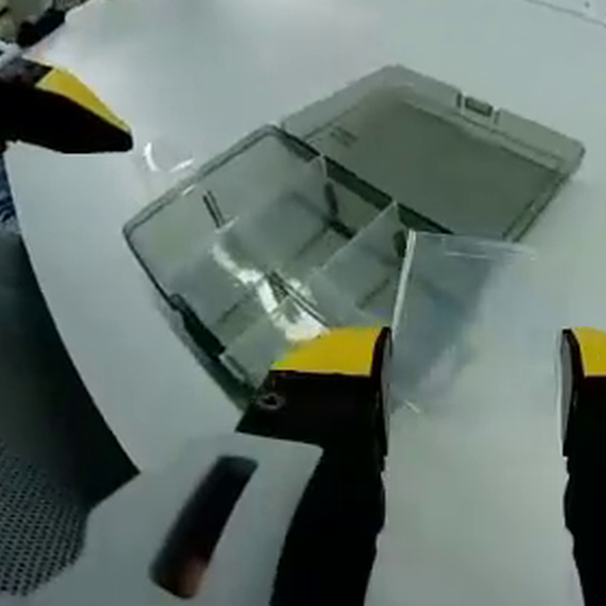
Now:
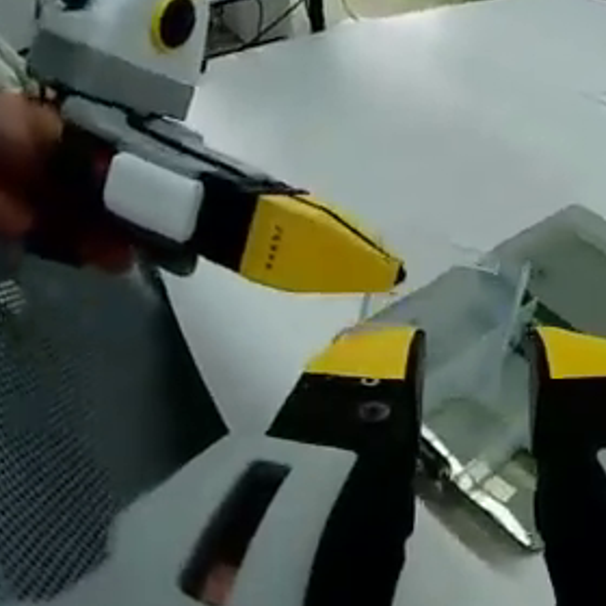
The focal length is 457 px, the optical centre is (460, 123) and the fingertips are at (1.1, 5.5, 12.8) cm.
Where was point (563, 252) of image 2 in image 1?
[381, 114]
